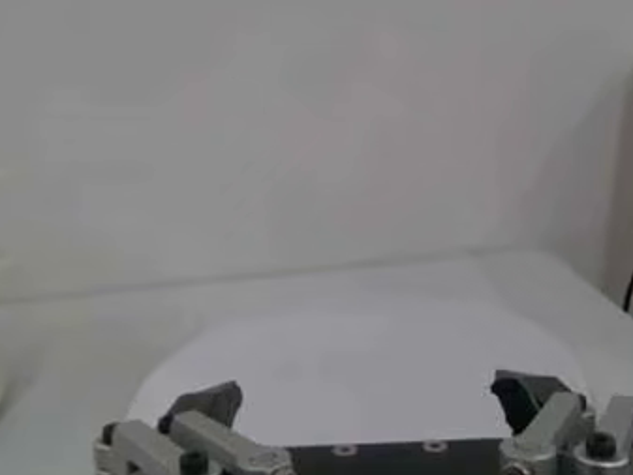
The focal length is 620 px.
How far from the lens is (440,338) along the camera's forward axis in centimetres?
53.8

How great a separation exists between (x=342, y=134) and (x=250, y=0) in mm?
179

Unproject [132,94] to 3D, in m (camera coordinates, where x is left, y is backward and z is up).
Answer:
(0.207, -0.705, 0.160)

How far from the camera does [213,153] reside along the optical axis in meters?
0.732

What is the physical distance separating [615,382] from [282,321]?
0.968ft

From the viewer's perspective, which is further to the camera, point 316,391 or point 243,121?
point 243,121

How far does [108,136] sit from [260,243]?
0.708ft

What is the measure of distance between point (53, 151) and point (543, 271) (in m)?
0.582

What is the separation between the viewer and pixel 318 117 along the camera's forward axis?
0.727 metres

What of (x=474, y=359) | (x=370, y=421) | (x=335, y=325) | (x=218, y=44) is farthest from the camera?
(x=218, y=44)

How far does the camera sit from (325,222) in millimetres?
766

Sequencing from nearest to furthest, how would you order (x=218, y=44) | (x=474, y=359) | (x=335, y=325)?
1. (x=474, y=359)
2. (x=335, y=325)
3. (x=218, y=44)

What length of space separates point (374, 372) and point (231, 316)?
0.692 ft

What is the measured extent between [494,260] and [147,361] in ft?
1.399

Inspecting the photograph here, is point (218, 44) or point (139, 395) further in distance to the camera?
point (218, 44)

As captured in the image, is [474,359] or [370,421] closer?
[370,421]

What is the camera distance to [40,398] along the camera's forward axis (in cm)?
52.7

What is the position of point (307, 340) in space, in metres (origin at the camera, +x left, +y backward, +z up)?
(0.008, -0.559, -0.093)

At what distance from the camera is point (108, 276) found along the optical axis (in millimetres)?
770

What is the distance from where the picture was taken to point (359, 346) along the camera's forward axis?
0.545 m

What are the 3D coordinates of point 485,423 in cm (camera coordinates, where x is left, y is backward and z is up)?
(-11.7, -42.1, -12.8)

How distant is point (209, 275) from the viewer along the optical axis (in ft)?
2.550

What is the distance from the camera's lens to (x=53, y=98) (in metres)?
0.701
